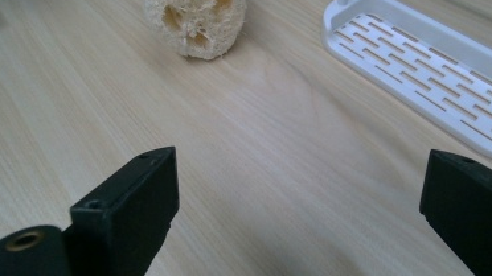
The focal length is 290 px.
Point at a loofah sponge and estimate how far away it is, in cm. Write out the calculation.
Position in the image: (193, 8)
Opposite edges: (148, 19), (242, 19)
Apparent span = 242 − 148 = 94 px
Physical span ≈ 5.8 cm
Depth = focal length × physical span ÷ apparent span = 290 × 5.8 ÷ 94 = 17.9 cm
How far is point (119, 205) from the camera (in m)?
0.06
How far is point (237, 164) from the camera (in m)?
0.16
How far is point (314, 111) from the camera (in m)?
0.18
